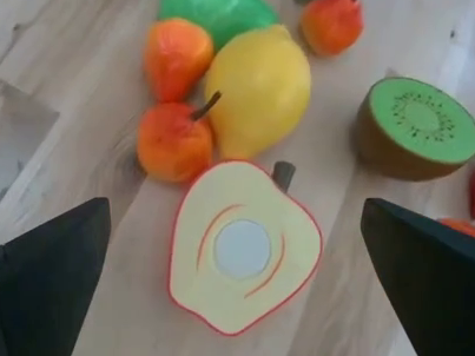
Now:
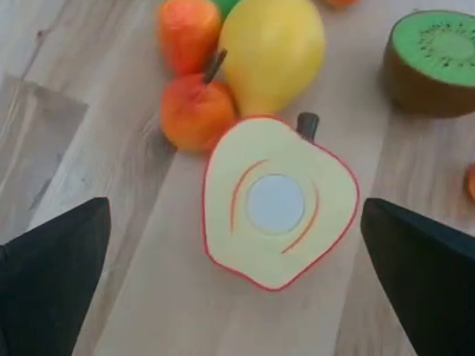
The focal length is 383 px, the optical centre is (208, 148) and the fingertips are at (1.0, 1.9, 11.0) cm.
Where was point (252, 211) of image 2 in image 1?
[220, 253]
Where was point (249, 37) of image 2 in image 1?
[241, 79]
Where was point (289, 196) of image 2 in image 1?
[257, 243]
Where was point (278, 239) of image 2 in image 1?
[241, 284]
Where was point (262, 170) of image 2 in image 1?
[235, 214]
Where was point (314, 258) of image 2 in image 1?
[270, 308]
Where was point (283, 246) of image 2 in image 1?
[245, 291]
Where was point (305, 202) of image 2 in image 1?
[272, 250]
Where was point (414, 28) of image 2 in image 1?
[390, 93]
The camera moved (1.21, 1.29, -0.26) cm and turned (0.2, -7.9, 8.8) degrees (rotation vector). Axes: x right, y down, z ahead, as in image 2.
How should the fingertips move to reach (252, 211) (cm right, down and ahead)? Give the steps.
Same point in image 1: (220, 253)
Lens distortion: small
With the camera's turn undone = (220, 253) rotated by (-0.2, 7.9, -8.8) degrees = (290, 249)
Parallax in x = 290 − 252 = 38 px
Pixels from centre = 290 − 208 = 82 px
Depth = (focal length × move right − pixels from centre × move ahead) ÷ parallax = (383 × 1.21 − 82 × (-0.26)) ÷ 38 = (463.43 − (-21.32)) ÷ 38 = 484.75 ÷ 38 = 12.8 cm
Right of the camera = (x − centre x) × depth ÷ focal length = (252 − 208) × 12.8 ÷ 383 = 1.5 cm
Down from the camera = (y − centre y) × depth ÷ focal length = (211 − 148) × 12.8 ÷ 383 = 2.1 cm
Offset = (right, down, depth) − fingertips = (1.5, 2.1, 12.8) − (1.0, 1.9, 11.0) = (0.5, 0.2, 1.8) cm
Is that point where the fingertips would close? no
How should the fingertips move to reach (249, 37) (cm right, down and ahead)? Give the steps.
Same point in image 1: (241, 79)
Lens distortion: small
With the camera's turn undone = (241, 79) rotated by (-0.2, 7.9, -8.8) degrees = (284, 71)
Parallax in x = 284 − 249 = 35 px
Pixels from centre = 284 − 208 = 76 px
Depth = (focal length × move right − pixels from centre × move ahead) ÷ parallax = (383 × 1.21 − 76 × (-0.26)) ÷ 35 = (463.43 − (-19.76)) ÷ 35 = 483.19 ÷ 35 = 13.8 cm
Right of the camera = (x − centre x) × depth ÷ focal length = (249 − 208) × 13.8 ÷ 383 = 1.5 cm
Down from the camera = (y − centre y) × depth ÷ focal length = (37 − 148) × 13.8 ÷ 383 = -4.0 cm
Offset = (right, down, depth) − fingertips = (1.5, -4.0, 13.8) − (1.0, 1.9, 11.0) = (0.5, -5.9, 2.8) cm
Is that point where the fingertips would close? no
